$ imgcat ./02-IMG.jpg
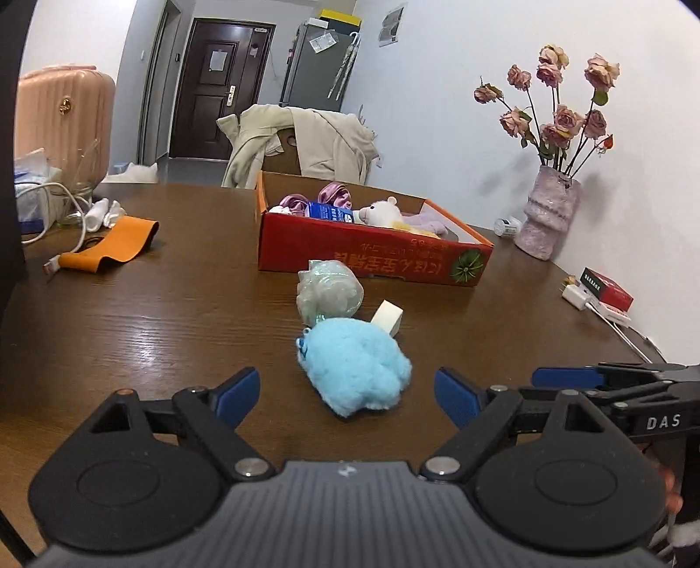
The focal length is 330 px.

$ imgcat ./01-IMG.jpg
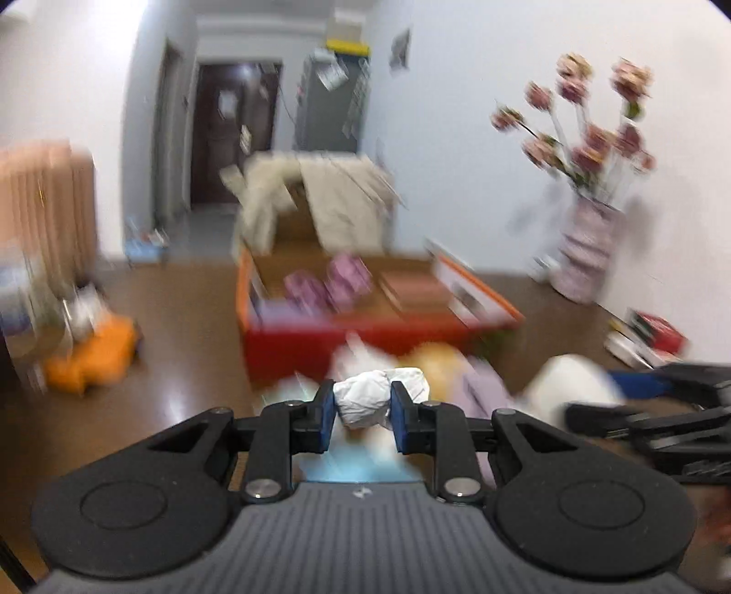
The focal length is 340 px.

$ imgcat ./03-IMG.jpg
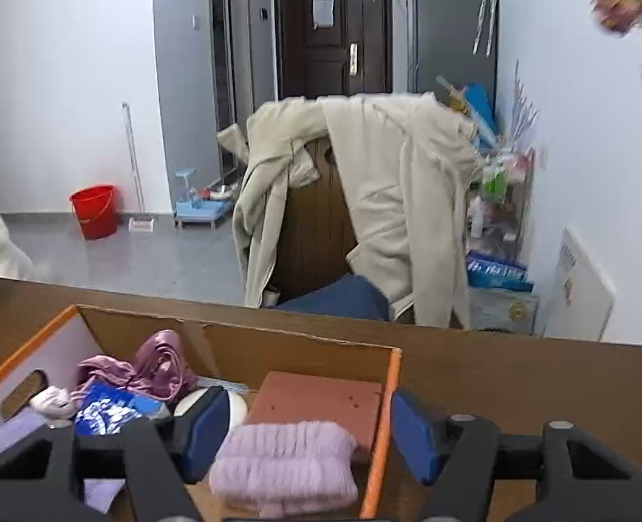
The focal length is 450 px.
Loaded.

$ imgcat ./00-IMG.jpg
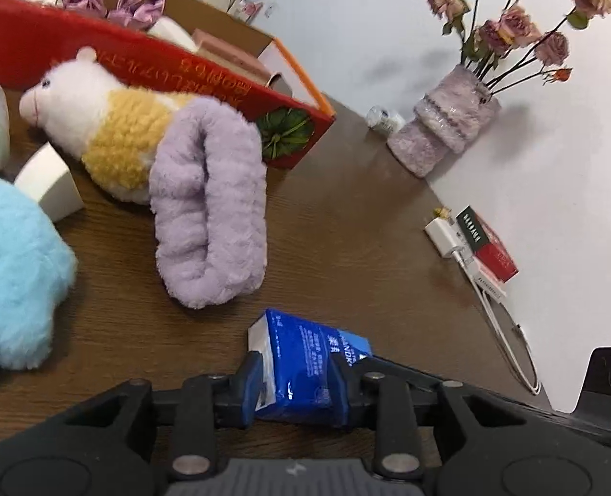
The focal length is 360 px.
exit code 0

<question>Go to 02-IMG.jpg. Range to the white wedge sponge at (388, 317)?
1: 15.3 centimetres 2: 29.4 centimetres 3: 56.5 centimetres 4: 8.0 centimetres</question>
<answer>2</answer>
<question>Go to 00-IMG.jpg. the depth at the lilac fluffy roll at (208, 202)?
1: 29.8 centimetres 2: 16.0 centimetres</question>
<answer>2</answer>
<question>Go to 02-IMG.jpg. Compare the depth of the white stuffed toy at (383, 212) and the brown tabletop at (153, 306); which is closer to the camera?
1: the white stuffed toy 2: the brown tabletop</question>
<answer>2</answer>
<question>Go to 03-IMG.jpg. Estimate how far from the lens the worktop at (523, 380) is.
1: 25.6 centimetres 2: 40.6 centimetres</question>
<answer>2</answer>
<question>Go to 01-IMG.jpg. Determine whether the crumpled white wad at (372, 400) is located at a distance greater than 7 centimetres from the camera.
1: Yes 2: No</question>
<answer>1</answer>
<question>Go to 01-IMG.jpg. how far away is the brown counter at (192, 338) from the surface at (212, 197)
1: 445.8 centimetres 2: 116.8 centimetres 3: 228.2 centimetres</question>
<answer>1</answer>
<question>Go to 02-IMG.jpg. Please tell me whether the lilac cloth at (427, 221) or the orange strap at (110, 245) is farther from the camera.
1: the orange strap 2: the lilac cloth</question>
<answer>2</answer>
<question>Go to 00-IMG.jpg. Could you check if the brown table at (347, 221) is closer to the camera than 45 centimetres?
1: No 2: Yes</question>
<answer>2</answer>
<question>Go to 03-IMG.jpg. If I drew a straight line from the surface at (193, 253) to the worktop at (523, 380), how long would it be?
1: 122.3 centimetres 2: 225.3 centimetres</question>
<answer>2</answer>
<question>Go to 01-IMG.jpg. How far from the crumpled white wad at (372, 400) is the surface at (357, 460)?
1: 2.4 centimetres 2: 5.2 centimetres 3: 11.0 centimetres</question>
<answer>3</answer>
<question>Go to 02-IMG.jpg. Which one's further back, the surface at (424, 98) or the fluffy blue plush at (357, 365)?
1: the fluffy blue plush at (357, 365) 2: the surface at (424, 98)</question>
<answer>2</answer>
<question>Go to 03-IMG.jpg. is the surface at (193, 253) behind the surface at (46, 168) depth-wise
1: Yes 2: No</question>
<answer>2</answer>
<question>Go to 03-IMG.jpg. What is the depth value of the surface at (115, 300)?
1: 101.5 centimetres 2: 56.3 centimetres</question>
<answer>2</answer>
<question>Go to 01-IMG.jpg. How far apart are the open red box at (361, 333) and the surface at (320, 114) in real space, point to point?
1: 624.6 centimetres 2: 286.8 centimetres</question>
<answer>2</answer>
